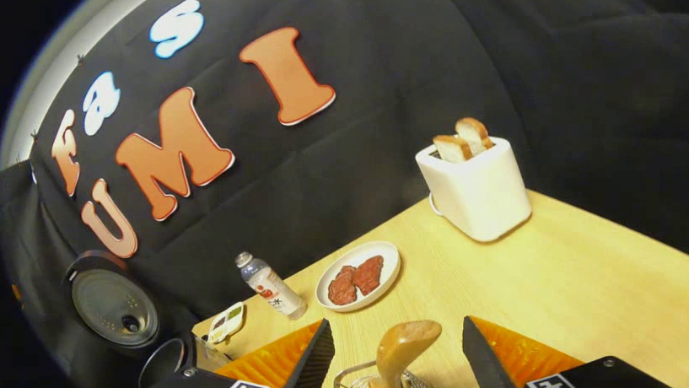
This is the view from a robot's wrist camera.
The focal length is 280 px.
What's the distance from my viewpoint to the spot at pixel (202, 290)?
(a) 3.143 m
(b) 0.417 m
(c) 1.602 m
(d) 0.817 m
d
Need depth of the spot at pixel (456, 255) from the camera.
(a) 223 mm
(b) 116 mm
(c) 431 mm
c
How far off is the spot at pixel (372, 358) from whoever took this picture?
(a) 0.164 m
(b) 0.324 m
b
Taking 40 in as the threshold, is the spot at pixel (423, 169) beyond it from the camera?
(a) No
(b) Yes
a
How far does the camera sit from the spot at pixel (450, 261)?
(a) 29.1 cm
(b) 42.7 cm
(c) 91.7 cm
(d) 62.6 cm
b
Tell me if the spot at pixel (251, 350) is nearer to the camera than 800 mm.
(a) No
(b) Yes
b
